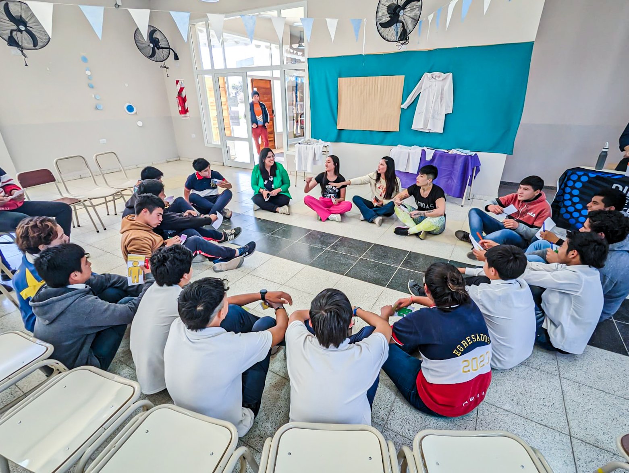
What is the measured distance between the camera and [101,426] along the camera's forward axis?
1.06m

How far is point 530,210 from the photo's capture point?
2.87 m

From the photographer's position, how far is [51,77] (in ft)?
18.1

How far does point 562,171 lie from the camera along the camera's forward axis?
5.25m

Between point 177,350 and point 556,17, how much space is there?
670 cm

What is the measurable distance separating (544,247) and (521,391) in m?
1.24

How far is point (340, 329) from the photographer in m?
1.09

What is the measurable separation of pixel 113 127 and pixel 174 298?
271 inches

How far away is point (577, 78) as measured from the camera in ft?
15.5

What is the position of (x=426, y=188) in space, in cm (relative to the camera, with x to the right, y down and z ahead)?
(130, -56, 345)

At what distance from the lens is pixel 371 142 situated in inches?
215

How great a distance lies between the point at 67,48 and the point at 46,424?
7238 mm

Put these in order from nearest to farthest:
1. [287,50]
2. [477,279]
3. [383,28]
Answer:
[477,279]
[383,28]
[287,50]

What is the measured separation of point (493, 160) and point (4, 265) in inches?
235

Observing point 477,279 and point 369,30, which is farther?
point 369,30

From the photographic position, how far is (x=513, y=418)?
152 cm

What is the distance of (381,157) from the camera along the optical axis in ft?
17.9

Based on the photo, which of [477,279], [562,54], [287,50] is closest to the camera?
[477,279]

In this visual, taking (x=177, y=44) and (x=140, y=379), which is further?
(x=177, y=44)

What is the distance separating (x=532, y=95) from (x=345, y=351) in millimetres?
6105

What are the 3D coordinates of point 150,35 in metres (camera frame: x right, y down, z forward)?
(-2.88, -3.52, 5.20)

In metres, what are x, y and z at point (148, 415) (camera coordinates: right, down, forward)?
(-0.59, 0.64, 1.06)

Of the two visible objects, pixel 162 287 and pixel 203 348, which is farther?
pixel 162 287
